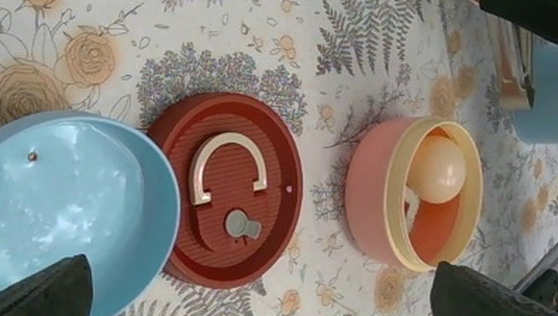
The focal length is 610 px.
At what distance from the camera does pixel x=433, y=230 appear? Roughly 0.488m.
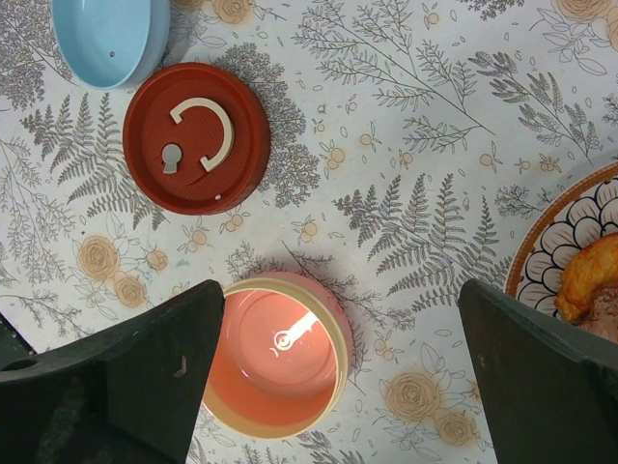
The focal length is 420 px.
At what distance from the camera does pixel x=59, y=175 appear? Roughly 0.379m.
